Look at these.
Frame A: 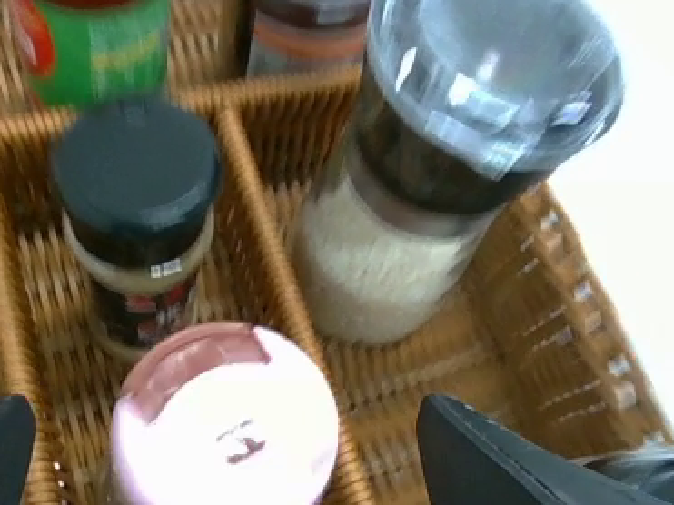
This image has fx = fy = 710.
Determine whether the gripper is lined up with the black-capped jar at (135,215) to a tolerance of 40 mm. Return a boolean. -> True
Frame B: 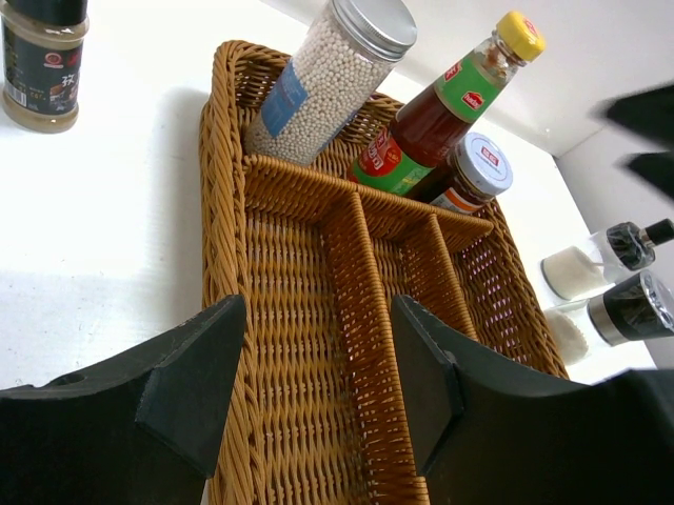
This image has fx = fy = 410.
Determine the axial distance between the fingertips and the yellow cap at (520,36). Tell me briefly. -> Roughly 182 mm.
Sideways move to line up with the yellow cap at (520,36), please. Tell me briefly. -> Roughly 122 mm to the right.
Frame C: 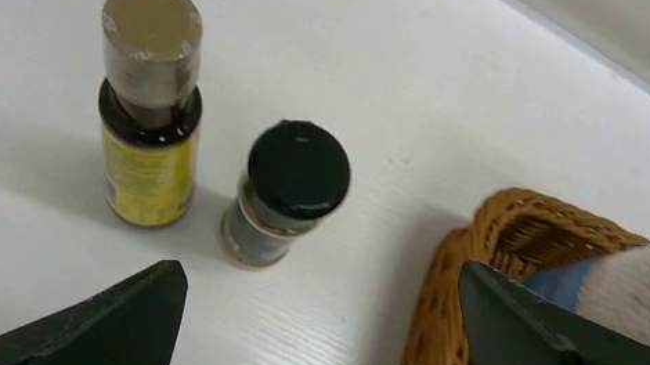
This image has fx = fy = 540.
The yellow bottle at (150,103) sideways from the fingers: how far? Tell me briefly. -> Looks like 55 mm to the left.
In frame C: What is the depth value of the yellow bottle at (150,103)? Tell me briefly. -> Roughly 170 mm.
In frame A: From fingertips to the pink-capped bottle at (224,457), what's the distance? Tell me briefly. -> About 10 mm from the pink-capped bottle at (224,457).
